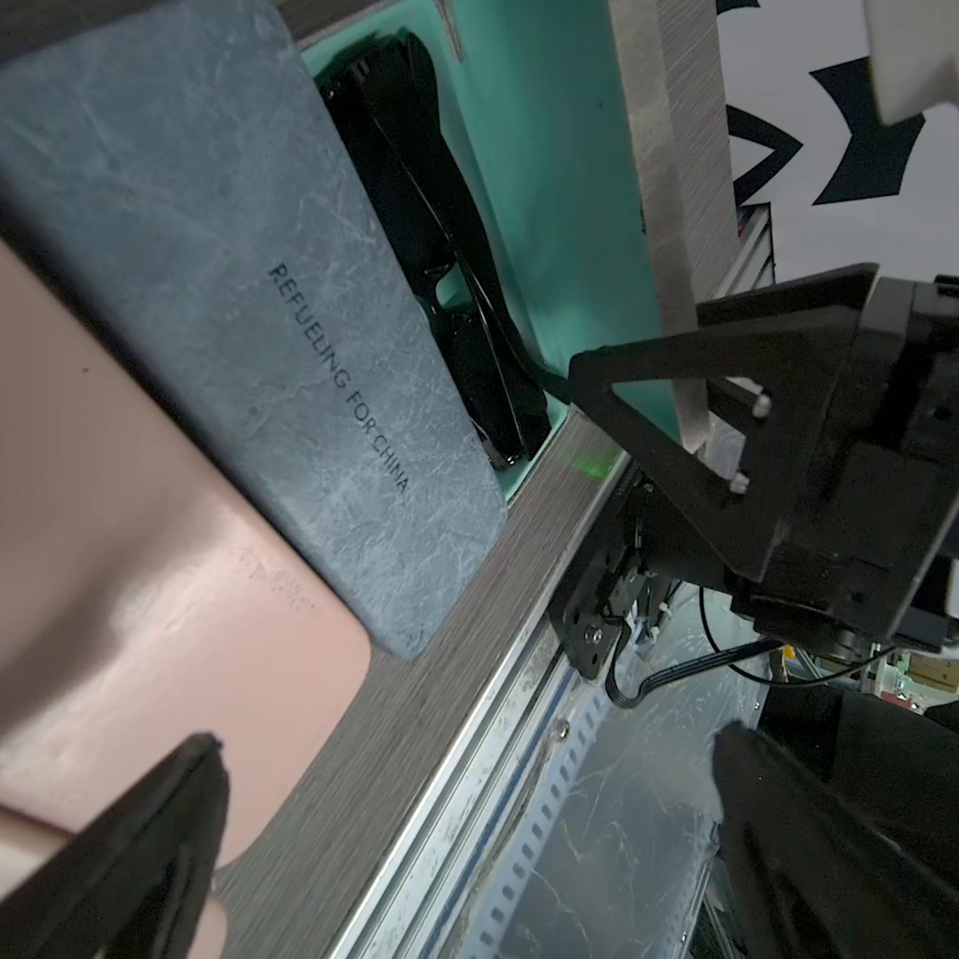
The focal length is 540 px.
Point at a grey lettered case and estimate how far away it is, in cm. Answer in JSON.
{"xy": [153, 145], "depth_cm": 9.9}
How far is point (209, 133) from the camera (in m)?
0.106
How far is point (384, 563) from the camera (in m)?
0.154
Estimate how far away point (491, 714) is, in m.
0.266
